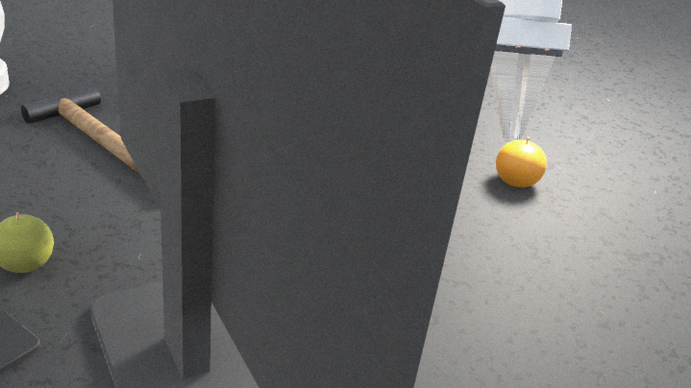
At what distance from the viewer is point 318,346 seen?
1.359 ft

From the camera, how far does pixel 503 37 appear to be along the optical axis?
0.660 meters

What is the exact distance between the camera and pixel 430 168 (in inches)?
11.21

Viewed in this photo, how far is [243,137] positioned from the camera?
0.461m

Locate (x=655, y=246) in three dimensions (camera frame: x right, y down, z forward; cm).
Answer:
(38.9, 6.6, 91.1)

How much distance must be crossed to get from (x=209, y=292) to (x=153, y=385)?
106 millimetres

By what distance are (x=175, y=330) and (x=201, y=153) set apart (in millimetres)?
188

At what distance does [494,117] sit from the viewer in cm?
117.8

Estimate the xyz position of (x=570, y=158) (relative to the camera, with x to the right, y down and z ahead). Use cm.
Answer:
(33.7, -5.3, 108.5)

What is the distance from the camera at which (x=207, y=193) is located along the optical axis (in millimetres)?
531

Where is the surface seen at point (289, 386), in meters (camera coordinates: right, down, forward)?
(-0.037, 0.127, 0.468)

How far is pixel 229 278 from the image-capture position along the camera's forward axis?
54.2 centimetres

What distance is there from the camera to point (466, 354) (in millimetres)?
708

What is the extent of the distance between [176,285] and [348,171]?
0.291 metres

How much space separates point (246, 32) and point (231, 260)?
182mm

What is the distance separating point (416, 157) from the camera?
0.292m
